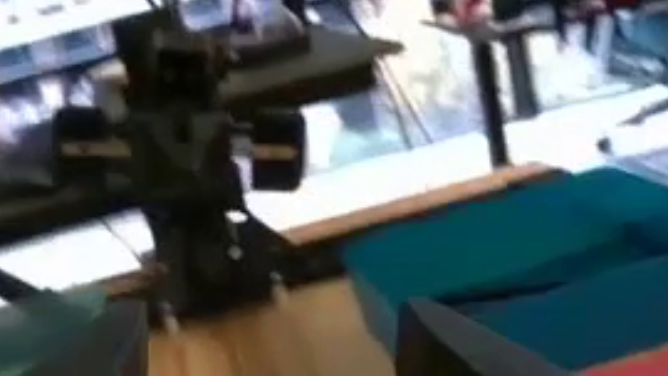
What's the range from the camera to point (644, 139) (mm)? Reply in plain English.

Estimated at 3731 mm.

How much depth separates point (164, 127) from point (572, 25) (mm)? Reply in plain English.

It's 2005 mm farther away.

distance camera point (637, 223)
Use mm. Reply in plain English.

Somewhere near 722 mm.

